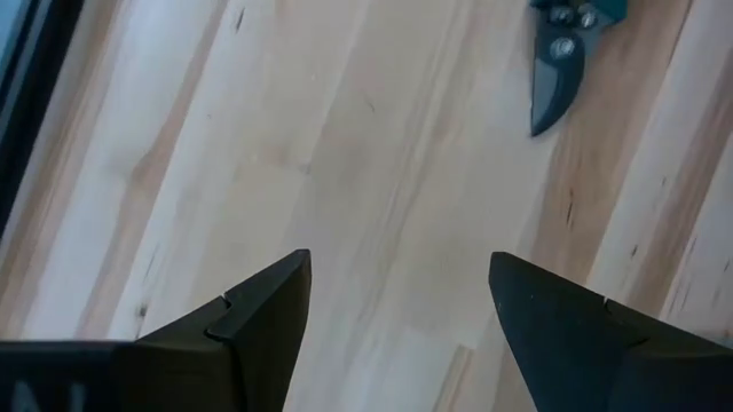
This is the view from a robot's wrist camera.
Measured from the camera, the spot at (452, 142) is 0.224 metres away.
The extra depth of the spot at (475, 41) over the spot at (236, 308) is 0.154 metres.
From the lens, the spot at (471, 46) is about 0.224 metres away.
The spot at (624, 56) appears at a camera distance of 0.216 metres.
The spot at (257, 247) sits 0.235 metres from the camera.
